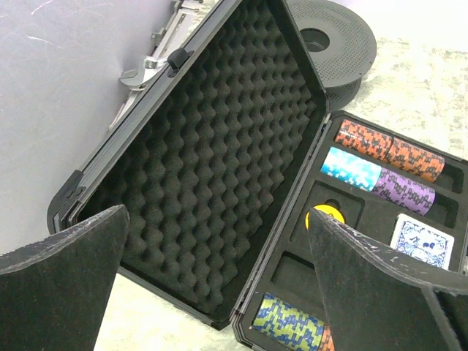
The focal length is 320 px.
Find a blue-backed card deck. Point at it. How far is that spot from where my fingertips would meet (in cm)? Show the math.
Where the fingertips would meet: at (216, 214), depth ≈ 14.9 cm
Blue-backed card deck: at (418, 240), depth ≈ 36.4 cm
Ahead = object depth - fingertip depth = 36.4 - 14.9 = 21.5 cm
Right of the fingertips ≈ 22.6 cm
Down from the fingertips ≈ 5.6 cm
Distance = sqrt(ahead^2 + right^2 + down^2) = sqrt(21.5^2 + 22.6^2 + 5.6^2) = 31.7 cm
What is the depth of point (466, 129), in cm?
50.5
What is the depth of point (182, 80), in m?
0.284
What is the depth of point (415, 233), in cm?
36.8
